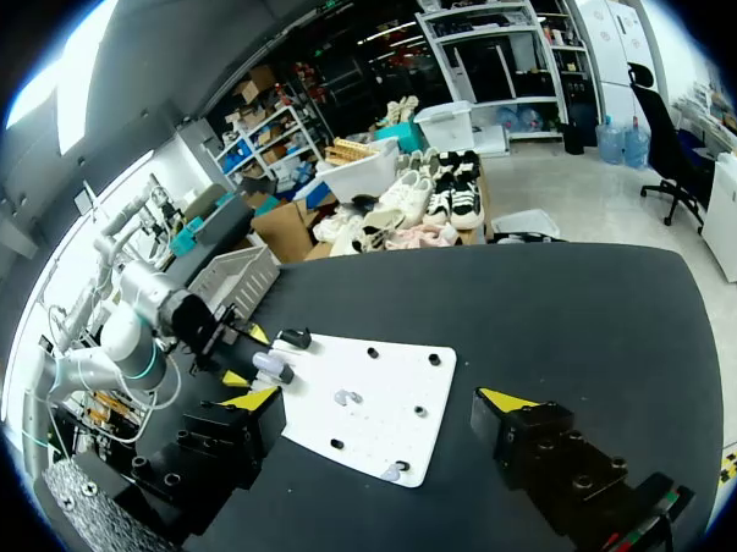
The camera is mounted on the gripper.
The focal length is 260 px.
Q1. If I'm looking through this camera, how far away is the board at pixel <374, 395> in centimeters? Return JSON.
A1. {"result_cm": 27.1}

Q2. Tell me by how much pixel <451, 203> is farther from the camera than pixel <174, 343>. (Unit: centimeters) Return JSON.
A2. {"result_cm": 51.7}

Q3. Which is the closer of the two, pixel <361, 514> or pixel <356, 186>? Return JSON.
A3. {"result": "pixel <361, 514>"}

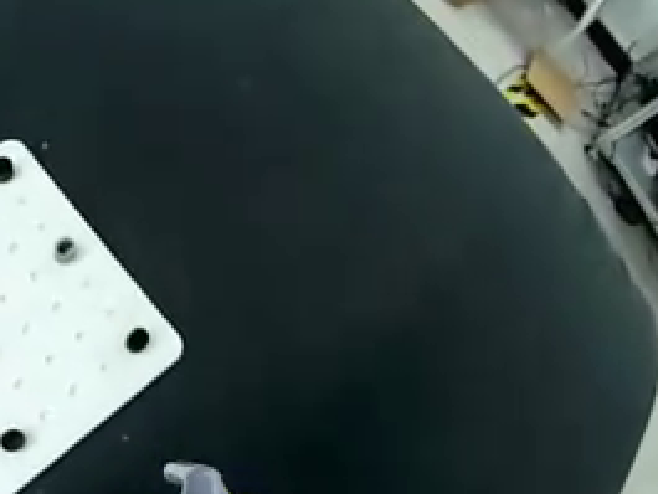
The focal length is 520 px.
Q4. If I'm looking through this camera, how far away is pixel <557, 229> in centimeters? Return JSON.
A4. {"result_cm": 44.8}

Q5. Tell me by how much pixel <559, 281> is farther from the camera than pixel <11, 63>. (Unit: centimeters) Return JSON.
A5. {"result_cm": 14.8}

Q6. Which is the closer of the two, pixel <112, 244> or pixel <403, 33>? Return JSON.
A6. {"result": "pixel <112, 244>"}

